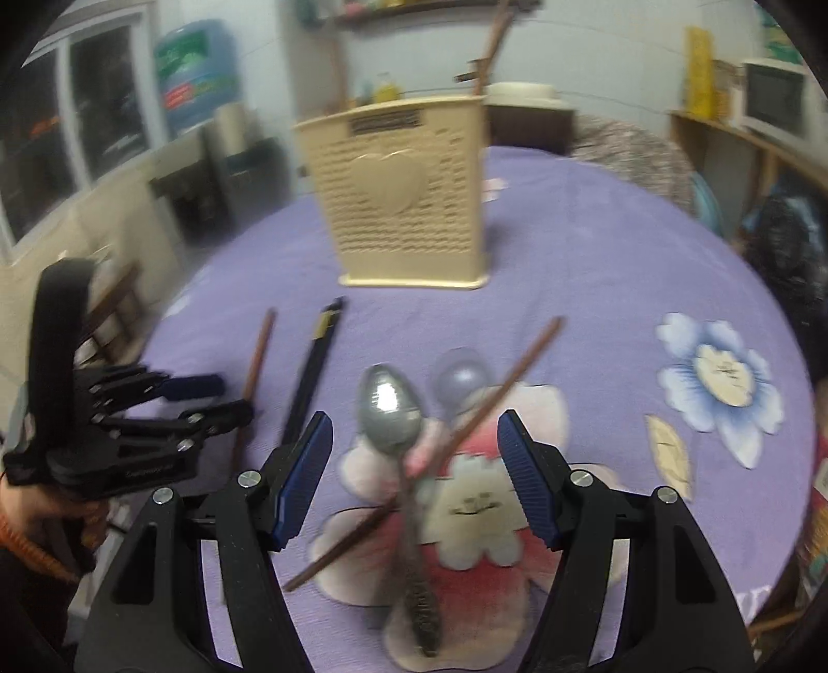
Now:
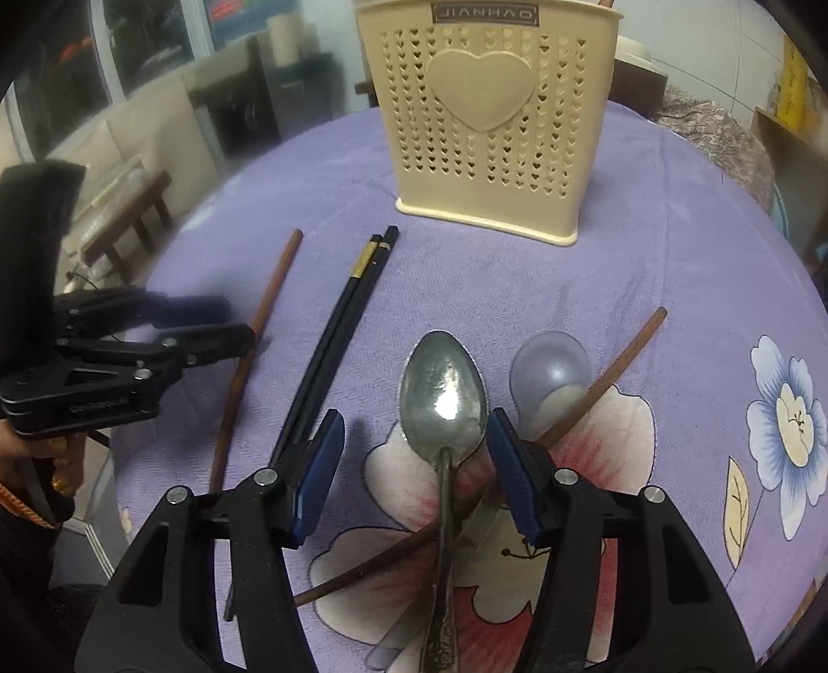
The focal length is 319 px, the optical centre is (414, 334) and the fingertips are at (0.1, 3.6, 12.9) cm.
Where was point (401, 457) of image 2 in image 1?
[365, 456]
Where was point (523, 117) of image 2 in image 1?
[423, 198]
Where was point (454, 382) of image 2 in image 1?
[392, 395]
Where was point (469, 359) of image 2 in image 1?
[405, 381]
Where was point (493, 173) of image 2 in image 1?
[408, 244]
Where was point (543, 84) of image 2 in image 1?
[433, 171]
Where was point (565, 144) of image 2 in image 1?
[458, 212]
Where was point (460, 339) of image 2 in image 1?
[398, 369]
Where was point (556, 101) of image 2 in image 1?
[445, 182]
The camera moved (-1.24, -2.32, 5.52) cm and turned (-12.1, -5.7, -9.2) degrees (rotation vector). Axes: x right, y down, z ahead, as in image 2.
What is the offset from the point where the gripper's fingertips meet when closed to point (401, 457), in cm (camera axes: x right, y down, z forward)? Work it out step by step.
Match in image 1: (365, 456)
Lens distortion: small
Without the rotation = (365, 456) rotated by (12.1, 5.7, 9.2) degrees = (386, 377)
Parallax in y = 377 - 457 = -80 px
Pixels from centre = 377 - 334 = 43 px
Depth = (focal length * move down - pixels from centre * move ahead) / parallax = (319 * (-2.32) - 43 * 5.52) / (-80) = (-740.08 - 237.36) / (-80) = -977.44 / (-80) = 12.2 cm
Right of the camera ~ -0.5 cm
Down from the camera ~ 5.0 cm
From the fingertips = (right, down, depth) - fingertips = (-0.5, 5.0, 12.2) - (0.1, 3.6, 12.9) = (-0.6, 1.4, -0.7) cm
Would closing now pinch that exact spot? maybe
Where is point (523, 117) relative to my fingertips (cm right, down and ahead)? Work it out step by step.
Match in image 1: (423, 198)
Lens distortion: too large to triangulate
Depth ~ 13.3 cm
Right of the camera ~ 5.8 cm
Down from the camera ~ -11.5 cm
From the fingertips = (right, down, depth) - fingertips = (5.8, -11.5, 13.3) - (0.1, 3.6, 12.9) = (5.7, -15.1, 0.4) cm
Would closing now pinch that exact spot? no
